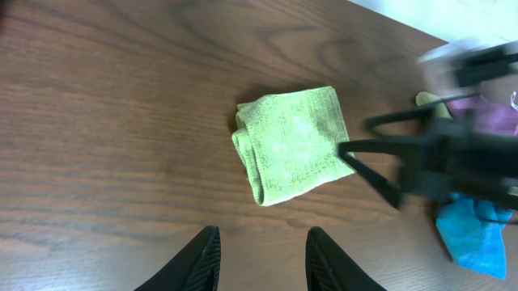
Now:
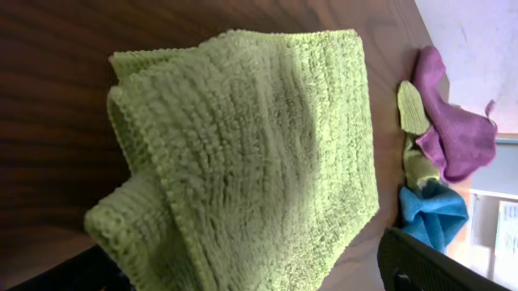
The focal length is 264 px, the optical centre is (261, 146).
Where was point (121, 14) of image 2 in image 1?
[239, 99]
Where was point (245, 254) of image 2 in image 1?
[276, 158]
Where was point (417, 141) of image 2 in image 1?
hidden
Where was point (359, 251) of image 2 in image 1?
[385, 208]
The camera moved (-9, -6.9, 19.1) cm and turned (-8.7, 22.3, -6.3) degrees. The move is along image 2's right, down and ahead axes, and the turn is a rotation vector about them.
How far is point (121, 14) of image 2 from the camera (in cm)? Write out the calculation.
Match in image 1: (239, 99)
Lens distortion: small
Without the rotation = (239, 99) rotated by (8.7, -22.3, 6.3) degrees = (132, 39)
Shift in y = 39 - 14 = 25 px
Pixels from centre = 39 - 146 = -107 px
Depth = (focal length × move down - pixels from centre × move ahead) / shift = (264 × (-6.9) - (-107) × 19.1) / 25 = (-1821.6 - (-2043.7)) / 25 = 222.1 / 25 = 8.9 cm
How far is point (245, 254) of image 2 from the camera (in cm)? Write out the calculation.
Match in image 1: (276, 158)
Lens distortion: small
Without the rotation = (276, 158) rotated by (8.7, -22.3, 6.3) degrees = (170, 113)
Shift in y = 113 - 254 = -141 px
Pixels from centre = 113 - 146 = -33 px
Depth = (focal length × move down - pixels from centre × move ahead) / shift = (264 × (-6.9) - (-33) × 19.1) / (-141) = (-1821.6 - (-630.3)) / (-141) = -1191.3 / (-141) = 8.4 cm
